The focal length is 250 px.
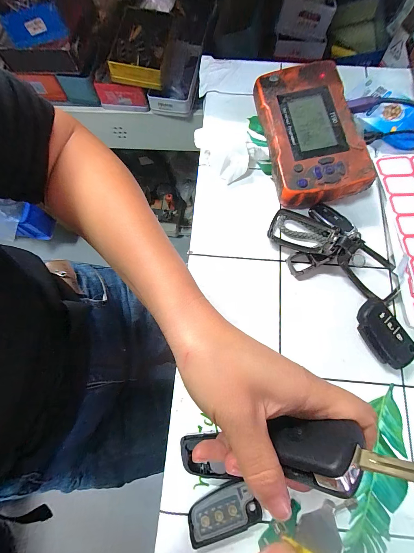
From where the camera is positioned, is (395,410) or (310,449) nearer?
(310,449)

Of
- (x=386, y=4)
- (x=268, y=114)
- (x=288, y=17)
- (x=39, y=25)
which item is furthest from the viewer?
(x=386, y=4)

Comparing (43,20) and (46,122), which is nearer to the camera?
(46,122)

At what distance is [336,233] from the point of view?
10.45 inches

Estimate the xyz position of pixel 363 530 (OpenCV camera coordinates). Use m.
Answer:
(0.134, 0.218, 0.211)

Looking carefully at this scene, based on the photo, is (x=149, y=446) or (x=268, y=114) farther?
(x=149, y=446)

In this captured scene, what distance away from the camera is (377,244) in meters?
0.289

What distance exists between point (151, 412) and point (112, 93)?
0.580 meters

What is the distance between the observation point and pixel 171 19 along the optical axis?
0.489 metres

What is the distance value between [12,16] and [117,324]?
0.536 m

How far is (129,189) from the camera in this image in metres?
0.198

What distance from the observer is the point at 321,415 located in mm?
125

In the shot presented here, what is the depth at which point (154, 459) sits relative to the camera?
1.158 feet

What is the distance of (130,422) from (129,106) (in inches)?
22.75

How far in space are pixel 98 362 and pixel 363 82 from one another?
490mm

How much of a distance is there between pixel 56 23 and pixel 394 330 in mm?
668

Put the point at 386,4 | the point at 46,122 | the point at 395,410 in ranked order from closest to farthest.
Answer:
1. the point at 46,122
2. the point at 395,410
3. the point at 386,4

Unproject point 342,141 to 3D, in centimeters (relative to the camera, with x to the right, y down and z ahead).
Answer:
(14.9, -14.8, 27.0)

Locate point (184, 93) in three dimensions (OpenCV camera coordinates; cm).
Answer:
(-4.5, -37.2, 50.1)

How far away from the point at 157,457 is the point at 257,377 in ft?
1.047

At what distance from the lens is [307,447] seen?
0.116 metres

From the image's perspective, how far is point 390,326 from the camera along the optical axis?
0.240 m

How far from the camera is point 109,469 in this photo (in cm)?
34.4
